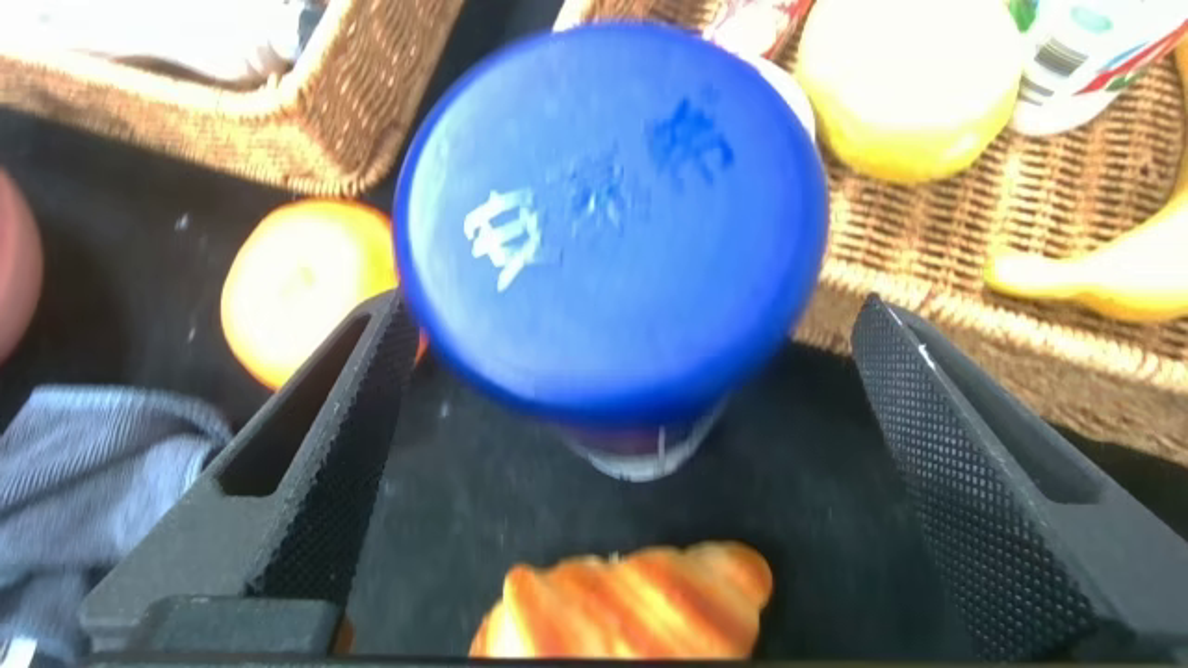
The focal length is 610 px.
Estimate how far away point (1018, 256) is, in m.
0.21
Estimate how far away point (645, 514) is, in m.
0.22
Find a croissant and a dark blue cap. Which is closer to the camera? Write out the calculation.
Croissant: pixel (632, 603), depth ≈ 18.8 cm
Dark blue cap: pixel (613, 212), depth ≈ 8.8 cm
Compare the depths: 8.8 < 18.8
Closer: dark blue cap
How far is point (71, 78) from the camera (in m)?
0.23
